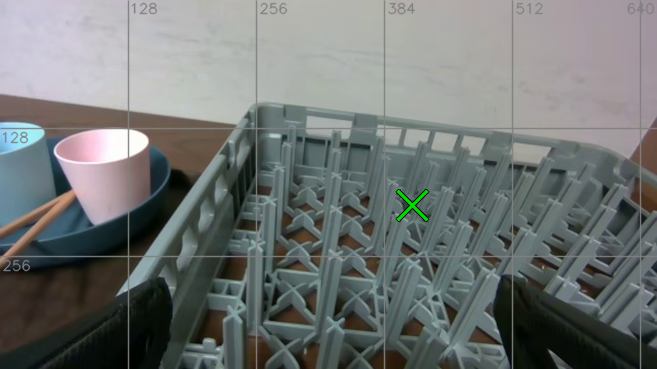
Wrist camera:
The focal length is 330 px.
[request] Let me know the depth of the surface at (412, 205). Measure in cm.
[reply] approx. 43.7 centimetres
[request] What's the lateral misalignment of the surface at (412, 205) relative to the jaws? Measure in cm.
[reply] right: 11.1 centimetres
